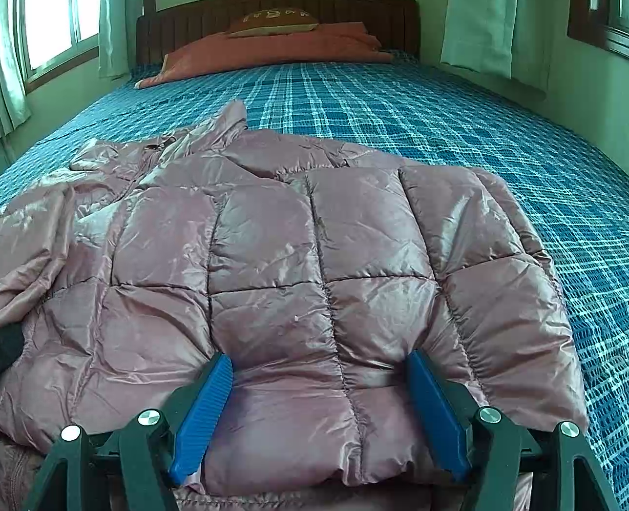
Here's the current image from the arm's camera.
* **deeper object, the spot at pixel x=513, y=358 vs the spot at pixel x=387, y=95:** the spot at pixel x=387, y=95
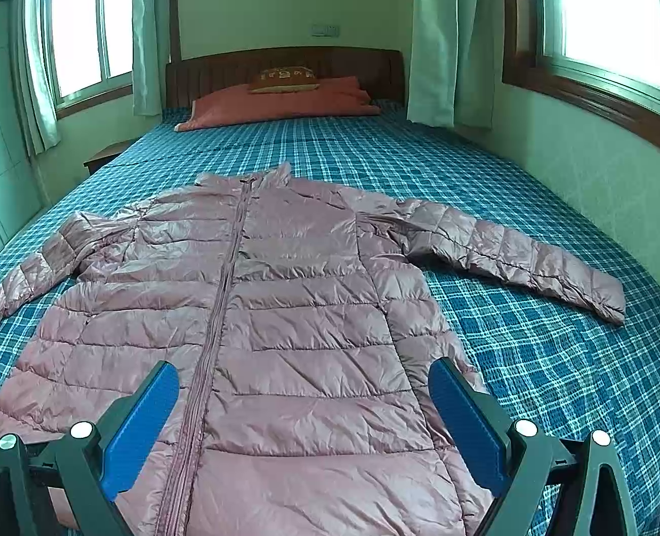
* **deeper object, the spot at pixel x=458, y=358 vs the spot at pixel x=244, y=83:** the spot at pixel x=244, y=83
